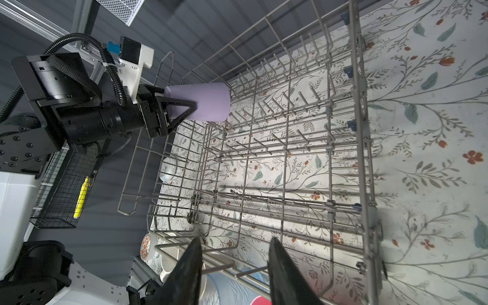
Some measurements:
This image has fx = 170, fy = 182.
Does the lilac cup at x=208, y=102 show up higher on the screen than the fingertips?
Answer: yes
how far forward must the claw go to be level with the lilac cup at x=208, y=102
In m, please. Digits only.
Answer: 0.303
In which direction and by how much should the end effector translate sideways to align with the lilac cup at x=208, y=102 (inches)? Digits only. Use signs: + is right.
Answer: -2.0
